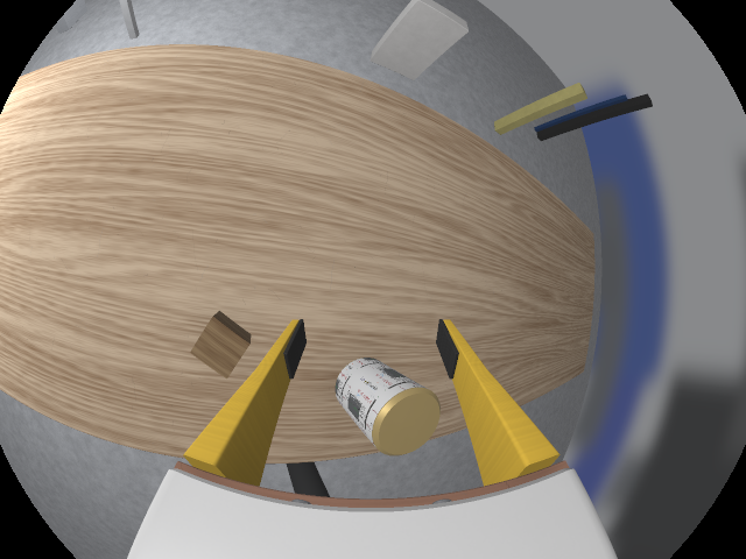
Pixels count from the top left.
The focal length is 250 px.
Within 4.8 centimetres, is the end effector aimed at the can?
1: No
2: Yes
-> 1
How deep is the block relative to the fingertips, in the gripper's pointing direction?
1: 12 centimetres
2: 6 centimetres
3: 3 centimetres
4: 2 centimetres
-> 3
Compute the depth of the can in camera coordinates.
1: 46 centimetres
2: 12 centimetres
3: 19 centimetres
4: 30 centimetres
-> 3
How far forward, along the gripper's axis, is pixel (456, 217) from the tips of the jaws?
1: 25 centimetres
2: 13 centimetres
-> 1
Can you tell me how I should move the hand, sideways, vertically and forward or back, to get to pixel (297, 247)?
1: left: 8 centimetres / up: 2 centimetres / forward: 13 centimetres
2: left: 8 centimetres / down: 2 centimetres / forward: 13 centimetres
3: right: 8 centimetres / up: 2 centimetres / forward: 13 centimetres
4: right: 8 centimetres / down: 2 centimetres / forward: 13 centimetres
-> 1
